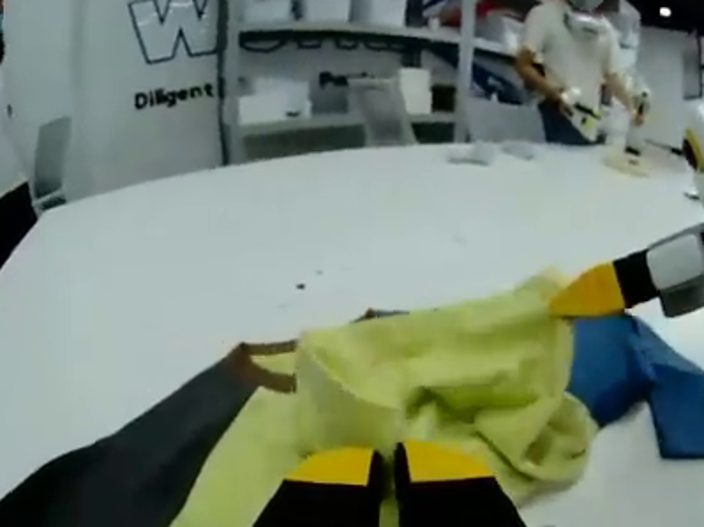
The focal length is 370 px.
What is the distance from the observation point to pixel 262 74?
2216 millimetres

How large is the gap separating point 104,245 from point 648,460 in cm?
69.9

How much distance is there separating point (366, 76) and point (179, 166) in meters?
1.49

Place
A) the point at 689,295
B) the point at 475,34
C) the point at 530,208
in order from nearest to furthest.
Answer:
the point at 689,295 < the point at 530,208 < the point at 475,34

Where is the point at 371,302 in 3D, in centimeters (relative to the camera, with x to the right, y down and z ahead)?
(1.9, 3.8, 36.7)

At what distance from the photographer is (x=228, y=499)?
0.18 meters

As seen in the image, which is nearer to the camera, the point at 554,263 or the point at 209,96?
the point at 554,263

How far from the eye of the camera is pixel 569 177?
85.7 cm

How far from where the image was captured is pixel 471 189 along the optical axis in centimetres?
70.3

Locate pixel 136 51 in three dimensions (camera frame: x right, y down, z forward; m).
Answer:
(-1.368, -1.306, 1.772)

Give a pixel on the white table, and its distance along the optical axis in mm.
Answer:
(254, 238), 499 mm

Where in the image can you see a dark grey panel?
(96, 513)

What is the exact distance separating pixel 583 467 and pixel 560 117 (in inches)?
61.13

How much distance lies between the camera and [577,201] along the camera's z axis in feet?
2.19

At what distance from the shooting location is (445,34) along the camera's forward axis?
6.554 feet

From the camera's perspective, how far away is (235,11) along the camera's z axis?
147.1 centimetres

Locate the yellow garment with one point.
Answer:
(413,388)

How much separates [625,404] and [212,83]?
2.55 metres

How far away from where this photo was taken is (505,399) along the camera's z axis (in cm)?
17.2

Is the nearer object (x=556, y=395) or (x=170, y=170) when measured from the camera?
(x=556, y=395)

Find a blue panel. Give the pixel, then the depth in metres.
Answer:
(660, 379), 0.234 metres
